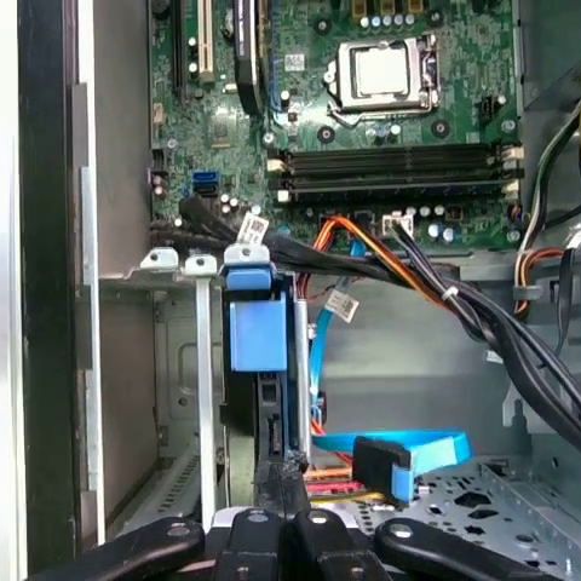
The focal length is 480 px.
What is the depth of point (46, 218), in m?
0.172
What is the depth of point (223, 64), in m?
0.328
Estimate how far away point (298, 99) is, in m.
0.324
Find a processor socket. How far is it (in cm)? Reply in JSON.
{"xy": [387, 78], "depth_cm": 31.4}
